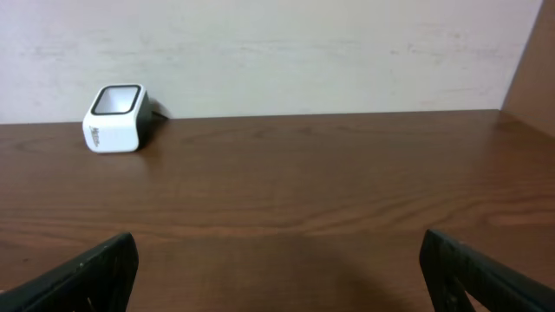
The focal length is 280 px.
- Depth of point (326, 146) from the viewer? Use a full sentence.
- Point (326, 146) is at a depth of 49.2 centimetres.
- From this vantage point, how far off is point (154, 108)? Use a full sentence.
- The camera sees point (154, 108) at a depth of 59.8 centimetres.
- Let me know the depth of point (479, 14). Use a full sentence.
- The image puts point (479, 14) at a depth of 54.5 centimetres.
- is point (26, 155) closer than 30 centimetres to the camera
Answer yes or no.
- No.
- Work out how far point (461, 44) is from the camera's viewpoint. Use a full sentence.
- Point (461, 44) appears at a camera distance of 57.1 centimetres.
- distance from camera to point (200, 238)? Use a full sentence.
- From the lens, point (200, 238) is about 31.6 centimetres away.
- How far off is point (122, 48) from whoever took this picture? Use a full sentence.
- Point (122, 48) sits 53.5 centimetres from the camera.
